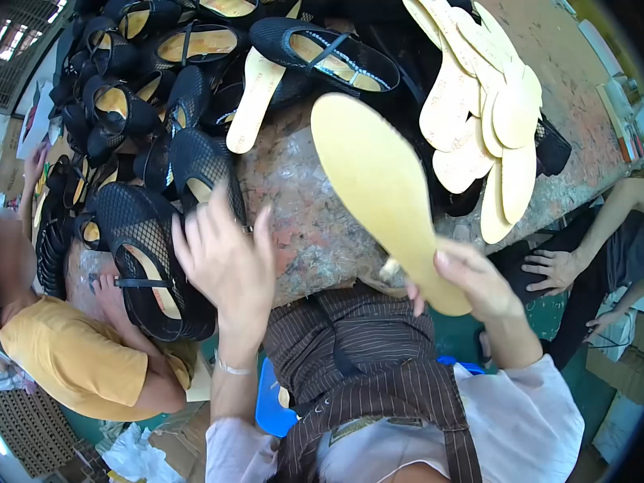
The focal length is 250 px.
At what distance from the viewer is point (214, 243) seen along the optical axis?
20.7 cm

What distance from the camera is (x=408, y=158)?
0.165m

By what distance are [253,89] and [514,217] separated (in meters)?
0.413

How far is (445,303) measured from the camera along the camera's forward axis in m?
0.235

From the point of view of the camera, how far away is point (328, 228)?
40.6cm

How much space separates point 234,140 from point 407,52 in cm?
29.5

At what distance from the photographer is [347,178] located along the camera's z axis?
0.641ft

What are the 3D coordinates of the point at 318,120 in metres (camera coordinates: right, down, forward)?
(-0.001, -0.095, 0.178)

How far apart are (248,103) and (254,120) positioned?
1.37 inches

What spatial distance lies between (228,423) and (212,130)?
45.4cm

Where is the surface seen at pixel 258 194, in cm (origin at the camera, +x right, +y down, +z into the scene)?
(-10.9, -8.2, 41.8)

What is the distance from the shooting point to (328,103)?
0.548 ft

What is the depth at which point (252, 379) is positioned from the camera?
267 millimetres

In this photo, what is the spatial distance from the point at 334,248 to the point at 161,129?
0.381m

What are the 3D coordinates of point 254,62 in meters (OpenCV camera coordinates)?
(-0.104, -0.300, 0.322)

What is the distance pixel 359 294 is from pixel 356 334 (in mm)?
86

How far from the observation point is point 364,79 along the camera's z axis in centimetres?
30.9

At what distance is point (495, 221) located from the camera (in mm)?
241
